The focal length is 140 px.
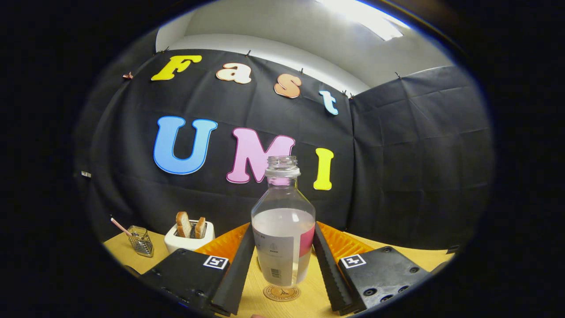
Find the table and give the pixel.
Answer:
(118, 252)

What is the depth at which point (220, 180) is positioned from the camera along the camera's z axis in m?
0.585

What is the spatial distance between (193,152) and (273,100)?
0.577m

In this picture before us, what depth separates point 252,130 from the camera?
699 millimetres

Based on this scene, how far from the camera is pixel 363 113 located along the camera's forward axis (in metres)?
1.159

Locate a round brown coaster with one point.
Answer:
(281, 293)

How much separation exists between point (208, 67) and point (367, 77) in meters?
2.109

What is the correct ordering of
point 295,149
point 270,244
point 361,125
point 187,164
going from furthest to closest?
point 361,125
point 295,149
point 187,164
point 270,244

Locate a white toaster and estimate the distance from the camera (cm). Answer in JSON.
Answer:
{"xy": [189, 240], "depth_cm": 21.2}

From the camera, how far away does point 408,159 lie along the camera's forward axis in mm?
766

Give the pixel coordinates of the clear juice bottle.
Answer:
[283, 225]

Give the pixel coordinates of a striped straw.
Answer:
(119, 227)

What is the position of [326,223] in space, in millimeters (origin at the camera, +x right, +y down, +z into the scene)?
(266, 445, 862)

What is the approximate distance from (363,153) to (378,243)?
2.747 ft

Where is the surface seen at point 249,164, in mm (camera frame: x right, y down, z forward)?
(-174, -3, 664)

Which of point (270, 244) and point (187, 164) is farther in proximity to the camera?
point (187, 164)

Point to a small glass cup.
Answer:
[141, 240]

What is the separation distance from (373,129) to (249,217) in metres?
1.199

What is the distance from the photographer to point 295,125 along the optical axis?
2.786ft

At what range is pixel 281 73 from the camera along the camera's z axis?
0.891m

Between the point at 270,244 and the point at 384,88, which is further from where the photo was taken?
the point at 384,88

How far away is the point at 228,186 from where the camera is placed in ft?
1.962

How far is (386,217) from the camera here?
80.7 cm
